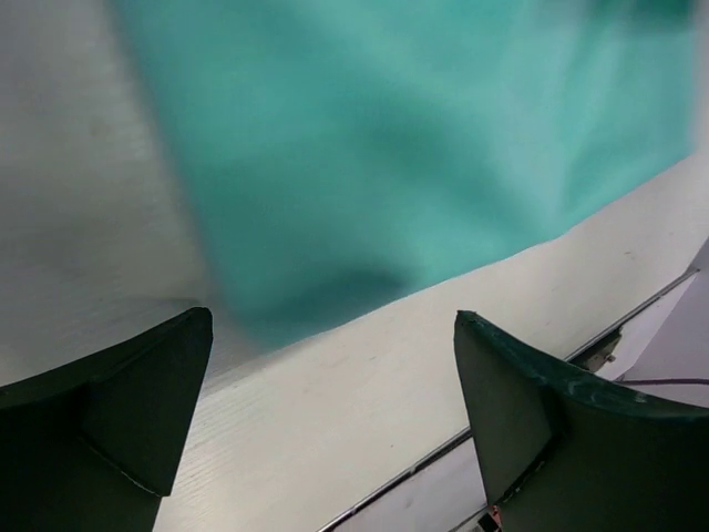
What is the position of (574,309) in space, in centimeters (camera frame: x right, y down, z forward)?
(21.2, 3.7, 40.2)

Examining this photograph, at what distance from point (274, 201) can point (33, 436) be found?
0.310ft

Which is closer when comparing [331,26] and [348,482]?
[331,26]

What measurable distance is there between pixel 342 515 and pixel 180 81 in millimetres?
362

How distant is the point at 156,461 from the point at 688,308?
2.541ft

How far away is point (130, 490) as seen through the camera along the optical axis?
0.316 ft

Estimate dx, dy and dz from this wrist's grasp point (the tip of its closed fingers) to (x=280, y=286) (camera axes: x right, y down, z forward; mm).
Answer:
(-20, -10, 19)

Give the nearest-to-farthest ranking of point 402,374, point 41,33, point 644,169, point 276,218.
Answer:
point 41,33 < point 276,218 < point 402,374 < point 644,169

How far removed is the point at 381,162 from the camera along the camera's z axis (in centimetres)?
16.1

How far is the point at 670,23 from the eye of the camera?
0.721 feet

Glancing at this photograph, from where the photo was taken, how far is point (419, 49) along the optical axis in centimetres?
14.3

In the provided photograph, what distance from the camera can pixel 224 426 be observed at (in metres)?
0.20

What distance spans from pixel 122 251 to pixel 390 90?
0.10 meters

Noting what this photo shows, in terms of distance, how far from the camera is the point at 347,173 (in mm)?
155

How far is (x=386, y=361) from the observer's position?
0.25 metres

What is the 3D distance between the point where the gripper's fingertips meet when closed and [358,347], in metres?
0.08

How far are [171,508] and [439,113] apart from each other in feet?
0.72

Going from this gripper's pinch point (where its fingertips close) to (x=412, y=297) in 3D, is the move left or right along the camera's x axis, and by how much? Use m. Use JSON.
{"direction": "right", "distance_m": 0.040}

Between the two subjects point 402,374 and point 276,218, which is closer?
point 276,218

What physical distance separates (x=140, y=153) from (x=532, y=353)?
11.0cm

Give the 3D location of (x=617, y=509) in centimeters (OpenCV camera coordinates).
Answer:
(4.0, 3.5, 6.3)

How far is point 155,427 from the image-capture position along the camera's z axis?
0.11 metres

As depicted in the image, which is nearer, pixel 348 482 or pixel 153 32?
pixel 153 32

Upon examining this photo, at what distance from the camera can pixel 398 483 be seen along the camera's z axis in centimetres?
39.0

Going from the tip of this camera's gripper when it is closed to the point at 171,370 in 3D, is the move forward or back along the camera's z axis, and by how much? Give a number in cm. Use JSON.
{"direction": "back", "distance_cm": 3.2}

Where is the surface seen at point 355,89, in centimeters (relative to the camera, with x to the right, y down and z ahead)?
(0.3, -5.7, 13.7)

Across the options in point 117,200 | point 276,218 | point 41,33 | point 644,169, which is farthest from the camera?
point 644,169
